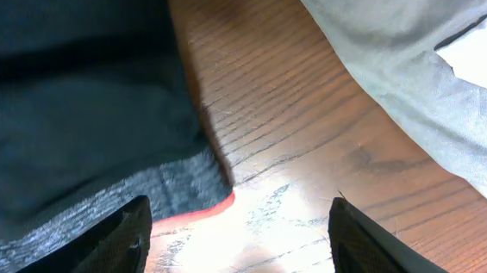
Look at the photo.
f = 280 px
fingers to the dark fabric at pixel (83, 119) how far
5 in away.
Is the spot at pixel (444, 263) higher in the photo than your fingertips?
No.
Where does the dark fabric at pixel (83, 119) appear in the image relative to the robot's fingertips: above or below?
The dark fabric at pixel (83, 119) appears above the robot's fingertips in the image.
